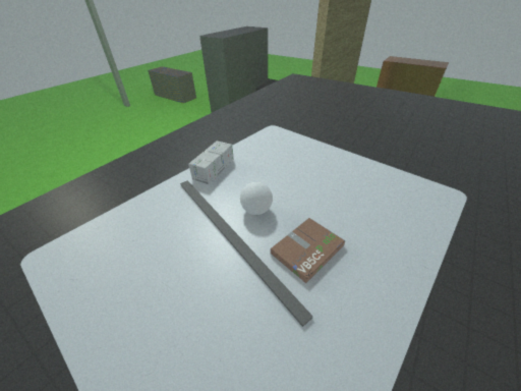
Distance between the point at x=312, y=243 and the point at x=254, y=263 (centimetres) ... 6.9
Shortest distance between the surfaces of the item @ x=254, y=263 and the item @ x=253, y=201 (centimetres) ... 2.8
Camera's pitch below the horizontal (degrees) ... 40
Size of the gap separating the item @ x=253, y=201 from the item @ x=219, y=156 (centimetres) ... 7.3
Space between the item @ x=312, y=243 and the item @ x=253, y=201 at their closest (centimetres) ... 4.3
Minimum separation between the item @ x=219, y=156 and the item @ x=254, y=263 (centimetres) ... 0.8
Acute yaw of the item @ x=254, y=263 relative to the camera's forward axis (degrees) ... 37
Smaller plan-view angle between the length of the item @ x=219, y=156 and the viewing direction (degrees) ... 26
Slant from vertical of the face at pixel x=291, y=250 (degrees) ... 90
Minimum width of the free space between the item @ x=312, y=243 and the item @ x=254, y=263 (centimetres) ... 1.5
